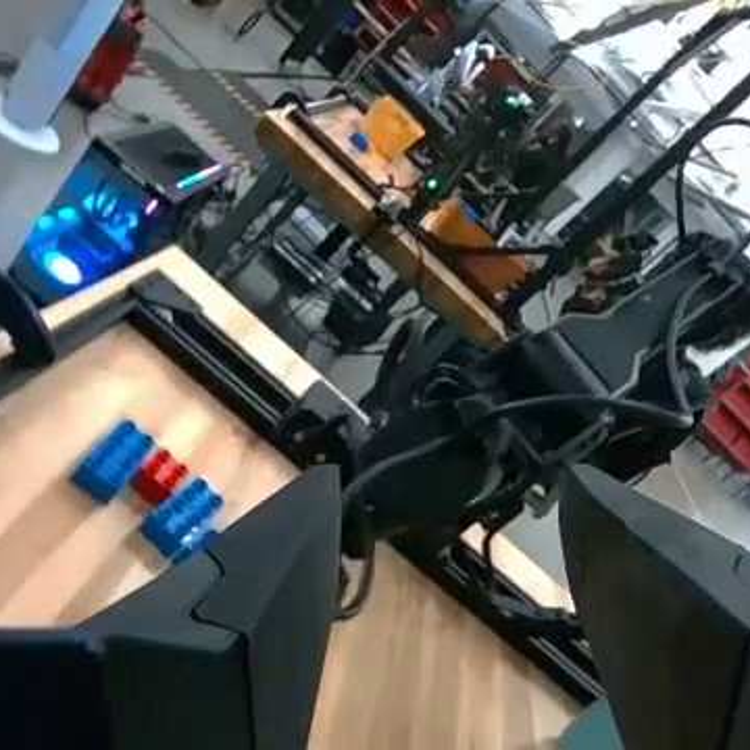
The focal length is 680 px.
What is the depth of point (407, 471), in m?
0.356
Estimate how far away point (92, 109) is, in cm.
281.2
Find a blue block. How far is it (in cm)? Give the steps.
Location: (107, 469)
Opposite edges: (88, 491), (140, 431)
Size in pixels = √((140 - 88)² + (491 - 431)²) = 79 px
Actual size ≈ 5.8 cm
Distance from the camera = focal length · actual size / size in pixels = 680 · 5.8 / 79 = 49.9 cm
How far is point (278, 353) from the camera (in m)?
0.777
